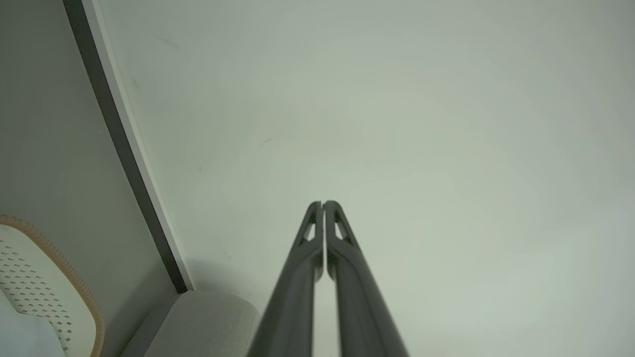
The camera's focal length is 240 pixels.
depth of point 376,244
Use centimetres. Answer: 71.9cm
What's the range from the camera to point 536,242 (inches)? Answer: 26.8in
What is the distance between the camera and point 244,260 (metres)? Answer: 0.764m
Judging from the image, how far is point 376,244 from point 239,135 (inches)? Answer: 19.1in
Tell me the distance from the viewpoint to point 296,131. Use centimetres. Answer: 55.8cm
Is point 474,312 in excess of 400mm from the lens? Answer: yep
